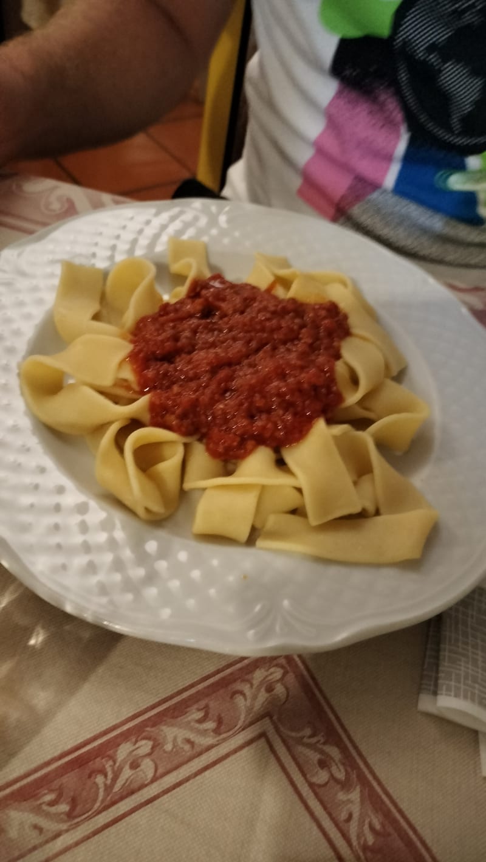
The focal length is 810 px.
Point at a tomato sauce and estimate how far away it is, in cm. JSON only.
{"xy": [240, 366], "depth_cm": 41.8}
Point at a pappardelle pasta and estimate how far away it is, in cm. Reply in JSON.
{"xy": [271, 469], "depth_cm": 39.4}
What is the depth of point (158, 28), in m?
0.53
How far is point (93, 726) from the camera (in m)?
0.33
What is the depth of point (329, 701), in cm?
34.1
